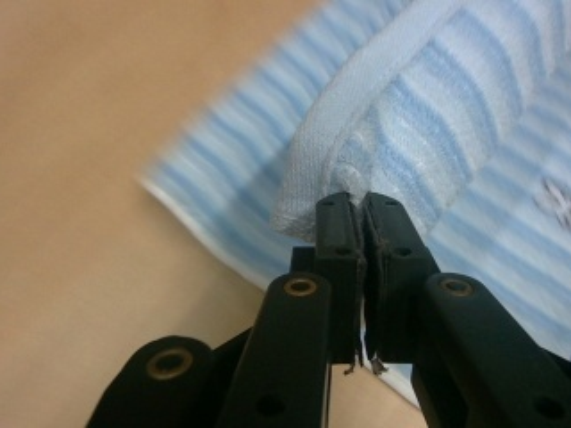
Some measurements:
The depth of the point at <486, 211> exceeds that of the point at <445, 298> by 13.0 cm.
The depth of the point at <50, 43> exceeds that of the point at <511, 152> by 4.0 cm.
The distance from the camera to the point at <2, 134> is 22.8 cm.
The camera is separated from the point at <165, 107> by 23.0 cm.
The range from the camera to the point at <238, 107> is 22.8 cm.
